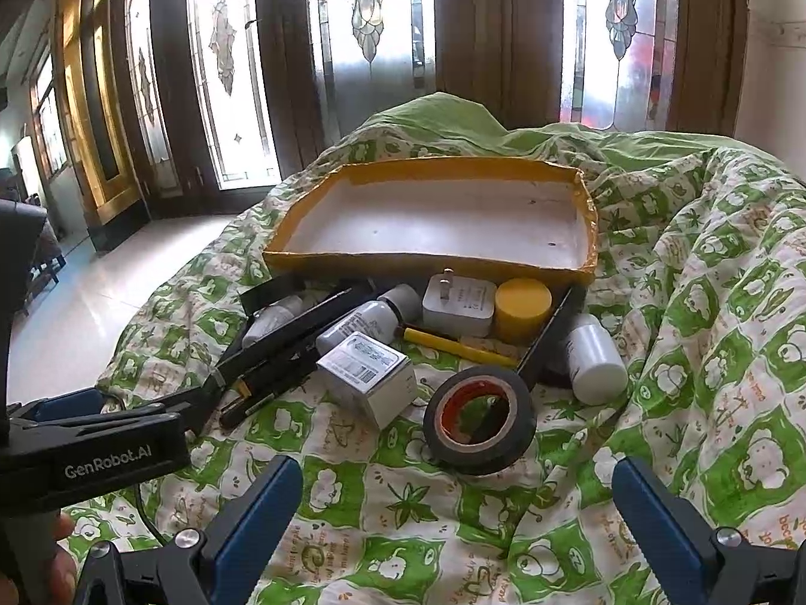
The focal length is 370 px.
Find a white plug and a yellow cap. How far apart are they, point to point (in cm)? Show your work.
White plug: at (460, 305), depth ≈ 25.3 cm
Yellow cap: at (523, 306), depth ≈ 24.3 cm
Offset across the image ≈ 4.2 cm
Depth offset = 25.3 - 24.3 = 1.0 cm
Total distance = √(offset across the image² + depth offset²) = √(4.2² + 1.0²) = 4.3 cm
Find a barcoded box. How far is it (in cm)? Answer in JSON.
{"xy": [369, 375], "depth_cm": 19.0}
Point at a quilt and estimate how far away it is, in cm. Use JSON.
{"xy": [759, 396], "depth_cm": 11.1}
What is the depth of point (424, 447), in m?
0.201
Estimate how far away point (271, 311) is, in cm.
25.2
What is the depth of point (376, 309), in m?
0.248
